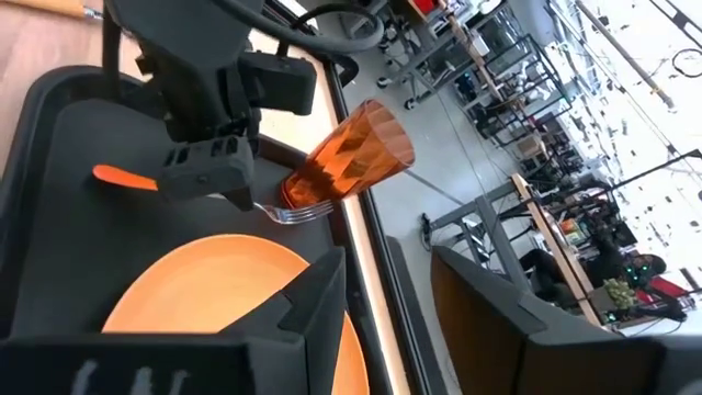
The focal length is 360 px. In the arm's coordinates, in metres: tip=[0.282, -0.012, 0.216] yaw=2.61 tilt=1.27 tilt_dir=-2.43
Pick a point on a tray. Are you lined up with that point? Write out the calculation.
Tray: pixel (89, 229)
Going straight down, the gripper lands: below the picture
Offset right in the picture ≈ -0.066 m
Offset up in the picture ≈ 0.104 m
Picture right, in the arm's axes = (cos(yaw), sin(yaw)) = (cos(2.61), sin(2.61)) = (-0.862, 0.507)
Picture up, in the arm's axes = (-sin(yaw), cos(yaw)) = (-0.507, -0.862)
Move = offset right × picture right + offset up × picture up = -0.066 × (-0.862, 0.507) + 0.104 × (-0.507, -0.862) = (0.004, -0.123) m
Target = tip + move = (0.282, -0.012) + (0.004, -0.123) = (0.286, -0.135) m
Length of the move = √(0.004² + (-0.123)²) = 0.123 m
Lined up (within 0.02 m)? 0.123 ≥ 0.02, so no
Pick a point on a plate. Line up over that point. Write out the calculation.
Plate: pixel (217, 275)
Going straight down, the gripper lands: below the picture
Offset right in the picture ≈ 0.036 m
Offset up in the picture ≈ 0.107 m
Picture right, in the arm's axes = (cos(yaw), sin(yaw)) = (cos(2.61), sin(2.61)) = (-0.862, 0.507)
Picture up, in the arm's axes = (-sin(yaw), cos(yaw)) = (-0.507, -0.862)
Move = offset right × picture right + offset up × picture up = 0.036 × (-0.862, 0.507) + 0.107 × (-0.507, -0.862) = (-0.085, -0.074) m
Target = tip + move = (0.282, -0.012) + (-0.085, -0.074) = (0.197, -0.086) m
Length of the move = √((-0.085)² + (-0.074)²) = 0.113 m
Already lined up (within 0.02 m)? 0.113 ≥ 0.02, so no
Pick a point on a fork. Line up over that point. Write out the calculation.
Fork: pixel (108, 173)
Going straight down, the gripper lands: below the picture
Offset right in the picture ≈ -0.077 m
Offset up in the picture ≈ 0.149 m
Picture right, in the arm's axes = (cos(yaw), sin(yaw)) = (cos(2.61), sin(2.61)) = (-0.862, 0.507)
Picture up, in the arm's axes = (-sin(yaw), cos(yaw)) = (-0.507, -0.862)
Move = offset right × picture right + offset up × picture up = -0.077 × (-0.862, 0.507) + 0.149 × (-0.507, -0.862) = (-0.009, -0.167) m
Target = tip + move = (0.282, -0.012) + (-0.009, -0.167) = (0.273, -0.179) m
Length of the move = √((-0.009)² + (-0.167)²) = 0.167 m
Already lined up (within 0.02 m)? 0.167 ≥ 0.02, so no
